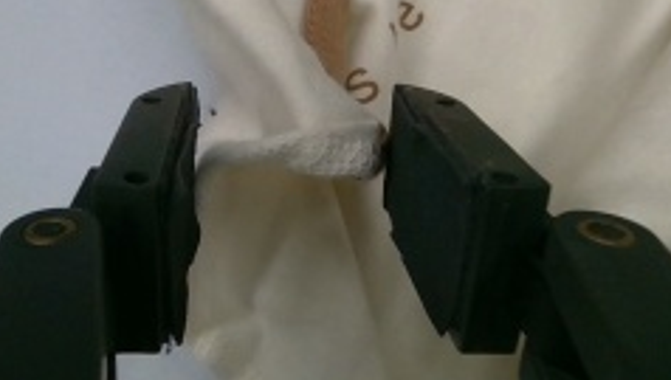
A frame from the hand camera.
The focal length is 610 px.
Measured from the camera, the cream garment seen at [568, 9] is 0.13 m away.
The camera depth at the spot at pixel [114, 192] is 0.07 m.
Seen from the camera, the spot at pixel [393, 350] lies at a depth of 0.11 m.
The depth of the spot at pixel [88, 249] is 0.07 m.
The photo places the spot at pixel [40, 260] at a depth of 0.07 m.
